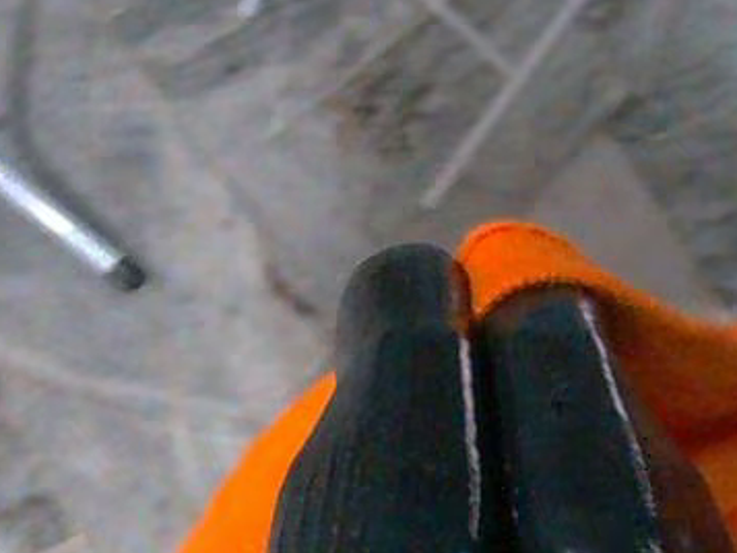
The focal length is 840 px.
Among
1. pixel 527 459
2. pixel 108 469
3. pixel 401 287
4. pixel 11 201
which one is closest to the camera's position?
pixel 527 459

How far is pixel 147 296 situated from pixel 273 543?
842mm

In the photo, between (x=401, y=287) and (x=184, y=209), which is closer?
(x=401, y=287)

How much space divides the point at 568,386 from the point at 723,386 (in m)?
0.026

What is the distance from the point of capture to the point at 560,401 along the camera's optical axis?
0.065m

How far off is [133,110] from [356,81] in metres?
0.287

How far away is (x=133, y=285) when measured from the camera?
872mm

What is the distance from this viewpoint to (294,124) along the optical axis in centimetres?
104.2

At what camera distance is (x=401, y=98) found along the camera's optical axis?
1099 millimetres

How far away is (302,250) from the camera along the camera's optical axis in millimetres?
929

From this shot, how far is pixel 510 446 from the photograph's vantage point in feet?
0.210

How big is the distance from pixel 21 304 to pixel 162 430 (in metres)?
0.202

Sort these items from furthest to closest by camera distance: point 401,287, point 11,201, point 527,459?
point 11,201
point 401,287
point 527,459

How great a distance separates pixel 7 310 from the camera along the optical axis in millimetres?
850

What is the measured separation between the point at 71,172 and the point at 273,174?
0.740 feet

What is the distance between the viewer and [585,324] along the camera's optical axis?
73mm

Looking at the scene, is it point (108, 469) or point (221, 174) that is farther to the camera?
point (221, 174)

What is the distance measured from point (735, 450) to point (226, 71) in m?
1.062

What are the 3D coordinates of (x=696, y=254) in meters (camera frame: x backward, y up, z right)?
(-1.003, 0.026, 0.402)

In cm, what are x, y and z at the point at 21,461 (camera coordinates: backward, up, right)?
(-76.7, -16.5, -31.0)

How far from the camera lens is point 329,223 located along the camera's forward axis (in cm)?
95.5

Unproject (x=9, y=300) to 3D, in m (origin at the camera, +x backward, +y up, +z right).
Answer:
(-0.856, -0.024, -0.360)

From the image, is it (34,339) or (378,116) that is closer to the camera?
(34,339)
